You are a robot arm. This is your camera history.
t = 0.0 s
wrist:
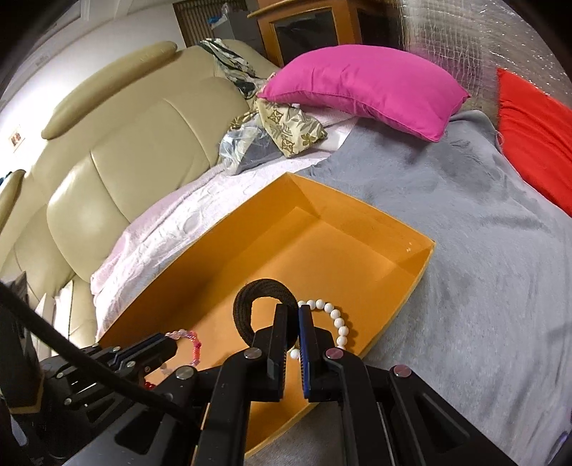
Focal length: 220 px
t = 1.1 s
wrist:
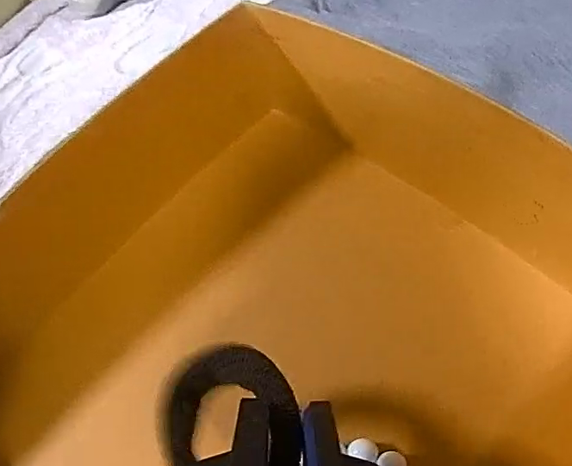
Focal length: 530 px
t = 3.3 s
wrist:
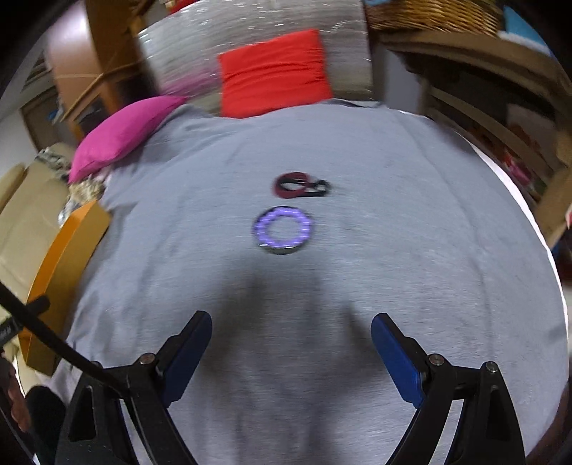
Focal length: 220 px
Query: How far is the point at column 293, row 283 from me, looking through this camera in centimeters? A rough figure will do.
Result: The depth is 19 cm.
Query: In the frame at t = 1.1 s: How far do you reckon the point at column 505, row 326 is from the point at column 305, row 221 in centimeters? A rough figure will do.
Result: About 8 cm.
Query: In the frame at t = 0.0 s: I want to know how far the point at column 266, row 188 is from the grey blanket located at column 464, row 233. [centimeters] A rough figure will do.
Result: 27 cm or so.
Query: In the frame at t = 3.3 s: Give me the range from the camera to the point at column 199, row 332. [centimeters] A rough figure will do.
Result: That's 10 cm.
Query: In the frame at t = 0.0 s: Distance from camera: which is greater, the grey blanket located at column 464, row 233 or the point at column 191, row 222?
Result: The point at column 191, row 222 is more distant.
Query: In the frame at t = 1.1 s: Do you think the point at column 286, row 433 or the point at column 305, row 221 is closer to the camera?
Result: The point at column 286, row 433, I think.
